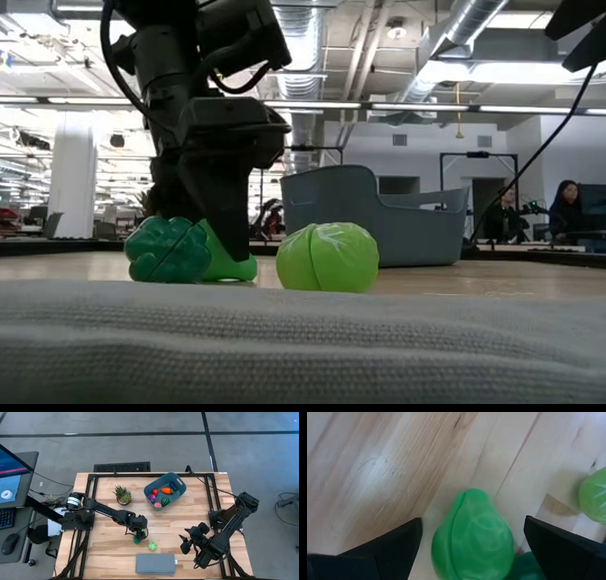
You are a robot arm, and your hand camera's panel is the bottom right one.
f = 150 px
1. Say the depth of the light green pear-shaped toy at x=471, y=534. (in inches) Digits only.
3.0
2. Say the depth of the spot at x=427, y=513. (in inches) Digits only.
4.3
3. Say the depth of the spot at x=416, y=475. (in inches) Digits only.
4.1
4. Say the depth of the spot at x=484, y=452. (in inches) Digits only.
4.6
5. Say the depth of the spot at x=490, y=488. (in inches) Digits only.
4.7
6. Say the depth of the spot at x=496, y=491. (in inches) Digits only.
4.8
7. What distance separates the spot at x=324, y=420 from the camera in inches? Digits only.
3.5
